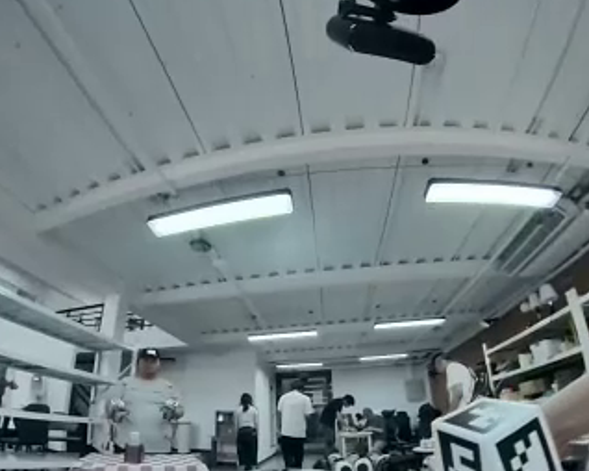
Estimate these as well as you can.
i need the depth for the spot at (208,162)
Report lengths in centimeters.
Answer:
211
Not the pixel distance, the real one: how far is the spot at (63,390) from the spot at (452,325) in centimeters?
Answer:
751
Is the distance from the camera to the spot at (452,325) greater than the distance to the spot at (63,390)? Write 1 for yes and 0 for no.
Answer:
1
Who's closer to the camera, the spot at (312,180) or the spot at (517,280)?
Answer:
spot at (312,180)
